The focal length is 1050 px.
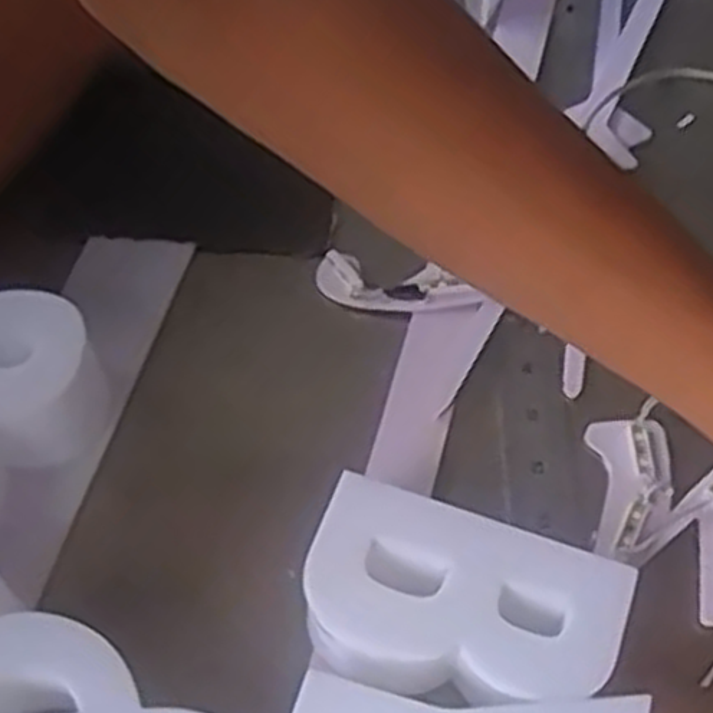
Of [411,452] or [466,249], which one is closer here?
[466,249]

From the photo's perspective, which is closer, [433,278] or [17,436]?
[17,436]

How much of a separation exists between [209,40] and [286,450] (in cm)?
20.5

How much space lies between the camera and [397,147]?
1.007 ft

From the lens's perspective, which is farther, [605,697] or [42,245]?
[42,245]

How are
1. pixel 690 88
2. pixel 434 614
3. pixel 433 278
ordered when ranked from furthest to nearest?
pixel 690 88, pixel 433 278, pixel 434 614

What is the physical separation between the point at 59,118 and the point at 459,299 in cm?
20.8

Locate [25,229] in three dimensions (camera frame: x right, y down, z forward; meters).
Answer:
(-0.155, -0.059, 0.497)

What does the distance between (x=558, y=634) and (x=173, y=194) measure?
0.280 meters

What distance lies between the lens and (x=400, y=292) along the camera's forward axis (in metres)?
0.478

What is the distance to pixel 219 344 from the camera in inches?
19.25

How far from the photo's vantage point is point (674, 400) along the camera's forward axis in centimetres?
32.1

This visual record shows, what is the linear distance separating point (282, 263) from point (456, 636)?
21.6cm

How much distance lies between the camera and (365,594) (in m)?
0.355

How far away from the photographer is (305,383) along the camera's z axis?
18.82 inches

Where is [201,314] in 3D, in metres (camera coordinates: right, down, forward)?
(-0.073, -0.020, 0.496)

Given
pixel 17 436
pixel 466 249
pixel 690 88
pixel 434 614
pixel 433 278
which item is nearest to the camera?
pixel 466 249

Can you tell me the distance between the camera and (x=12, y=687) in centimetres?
33.6

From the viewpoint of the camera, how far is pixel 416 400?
0.448 metres

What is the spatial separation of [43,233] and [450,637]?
27.8 cm

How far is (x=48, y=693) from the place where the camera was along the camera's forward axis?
33.6cm

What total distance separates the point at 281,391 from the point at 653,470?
16.7 cm

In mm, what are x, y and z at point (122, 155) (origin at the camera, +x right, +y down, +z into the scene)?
(-111, -95, 508)
